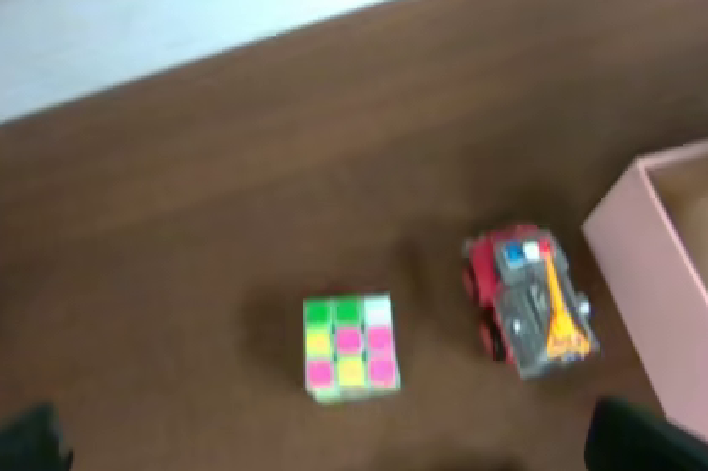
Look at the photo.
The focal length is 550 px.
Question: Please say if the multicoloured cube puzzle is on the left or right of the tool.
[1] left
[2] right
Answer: 2

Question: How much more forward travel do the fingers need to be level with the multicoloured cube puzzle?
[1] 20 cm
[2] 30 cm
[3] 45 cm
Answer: 1

